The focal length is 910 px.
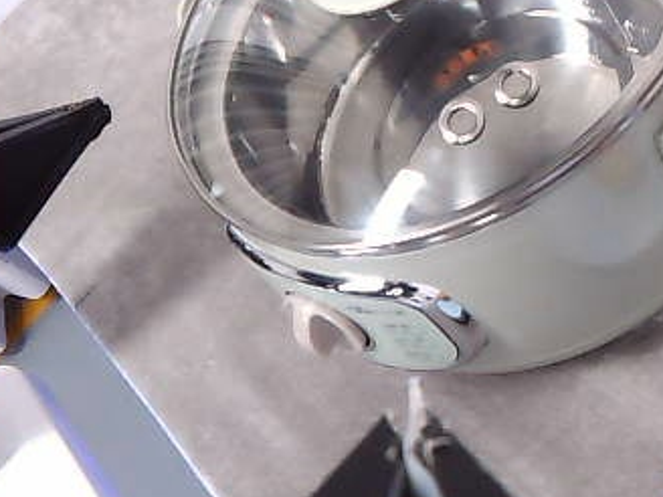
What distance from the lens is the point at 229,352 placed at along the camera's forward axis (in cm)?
51.2

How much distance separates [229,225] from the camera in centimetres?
37.5

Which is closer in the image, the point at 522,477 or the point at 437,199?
the point at 522,477

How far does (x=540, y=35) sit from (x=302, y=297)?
196 millimetres

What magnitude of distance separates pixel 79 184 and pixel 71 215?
24 mm

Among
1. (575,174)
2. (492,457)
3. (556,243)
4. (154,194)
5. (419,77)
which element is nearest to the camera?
(575,174)

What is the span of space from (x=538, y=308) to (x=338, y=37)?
0.193 metres

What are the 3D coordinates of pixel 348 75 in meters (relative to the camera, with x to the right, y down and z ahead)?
(0.009, -0.091, 0.479)

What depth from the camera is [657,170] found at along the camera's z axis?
31.6 cm

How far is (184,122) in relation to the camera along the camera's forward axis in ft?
1.325

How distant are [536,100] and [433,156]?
0.061 m

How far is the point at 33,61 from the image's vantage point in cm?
74.3

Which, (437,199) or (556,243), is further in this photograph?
(437,199)

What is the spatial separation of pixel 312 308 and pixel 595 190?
0.126 m

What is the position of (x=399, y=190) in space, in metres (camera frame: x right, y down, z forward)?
(0.035, -0.030, 0.469)

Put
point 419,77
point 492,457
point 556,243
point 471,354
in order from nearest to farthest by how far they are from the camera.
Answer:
point 556,243, point 471,354, point 492,457, point 419,77

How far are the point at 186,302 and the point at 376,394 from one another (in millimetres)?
149

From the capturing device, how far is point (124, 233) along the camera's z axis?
1.972 ft

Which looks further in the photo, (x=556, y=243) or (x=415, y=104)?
(x=415, y=104)

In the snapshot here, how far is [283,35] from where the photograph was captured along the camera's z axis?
0.449m

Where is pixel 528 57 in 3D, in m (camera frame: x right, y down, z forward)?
(0.103, -0.100, 0.469)

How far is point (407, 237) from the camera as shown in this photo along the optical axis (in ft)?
1.056

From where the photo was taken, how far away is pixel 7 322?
176.7 cm
